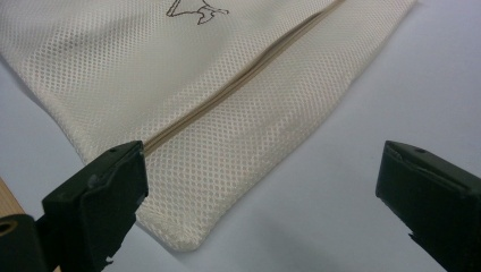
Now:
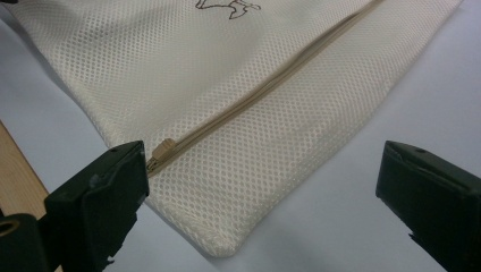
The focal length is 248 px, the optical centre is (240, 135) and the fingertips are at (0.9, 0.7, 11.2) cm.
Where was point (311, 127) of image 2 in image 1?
[273, 122]
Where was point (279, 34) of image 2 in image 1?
[244, 36]
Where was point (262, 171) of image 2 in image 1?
[225, 166]
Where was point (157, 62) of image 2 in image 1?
[127, 70]
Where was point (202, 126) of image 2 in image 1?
[168, 127]
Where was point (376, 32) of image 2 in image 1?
[338, 28]
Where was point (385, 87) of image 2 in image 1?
[346, 80]
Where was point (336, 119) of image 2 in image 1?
[298, 113]
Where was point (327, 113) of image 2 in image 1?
[289, 108]
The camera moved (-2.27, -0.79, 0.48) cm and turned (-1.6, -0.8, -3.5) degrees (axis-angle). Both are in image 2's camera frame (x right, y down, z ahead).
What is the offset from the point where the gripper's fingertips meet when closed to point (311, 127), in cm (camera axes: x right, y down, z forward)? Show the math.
In image 1: (273, 122)
Lens distortion: small
Corrected for the turn = (273, 122) rotated by (1.6, 0.8, 3.5) degrees = (278, 117)
Disparity in x = 278 - 311 = -33 px
Pixels from centre = 278 - 240 = 38 px
Depth = (focal length × move right - pixels from centre × move ahead) / disparity = (248 × (-2.27) - 38 × 0.48) / (-33) = (-562.96 - 18.24) / (-33) = -581.2 / (-33) = 17.6 cm
Right of the camera = (x - centre x) × depth / focal length = (311 - 240) × 17.6 / 248 = 5.0 cm
Down from the camera = (y - centre y) × depth / focal length = (127 - 135) × 17.6 / 248 = -0.6 cm
From the fingertips = (right, down, depth) - fingertips = (5.0, -0.6, 17.6) - (0.9, 0.7, 11.2) = (4.1, -1.3, 6.4) cm
Between the fingers? no
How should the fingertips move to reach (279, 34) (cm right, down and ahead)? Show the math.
In image 1: (244, 36)
Lens distortion: small
Corrected for the turn = (244, 36) rotated by (1.6, 0.8, 3.5) degrees = (254, 28)
Disparity in x = 254 - 279 = -25 px
Pixels from centre = 254 - 240 = 14 px
Depth = (focal length × move right - pixels from centre × move ahead) / disparity = (248 × (-2.27) - 14 × 0.48) / (-25) = (-562.96 - 6.72) / (-25) = -569.68 / (-25) = 22.8 cm
Right of the camera ≈ 3.7 cm
Down from the camera ≈ -9.4 cm
From the fingertips = (right, down, depth) - fingertips = (3.7, -9.4, 22.8) - (0.9, 0.7, 11.2) = (2.8, -10.1, 11.6) cm
Between the fingers? no
